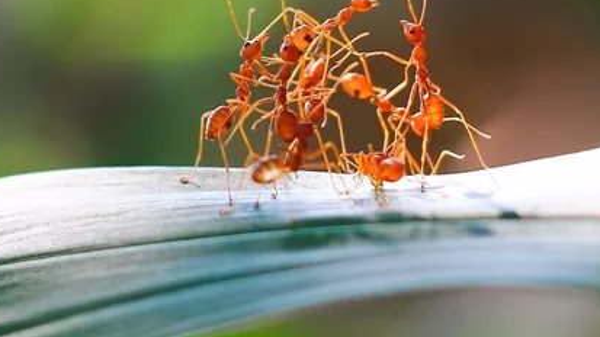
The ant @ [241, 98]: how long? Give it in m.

0.014 metres

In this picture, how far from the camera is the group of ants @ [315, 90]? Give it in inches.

3.3 inches

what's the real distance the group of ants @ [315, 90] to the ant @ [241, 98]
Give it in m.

0.010 metres

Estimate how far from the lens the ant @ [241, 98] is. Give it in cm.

9.2 centimetres

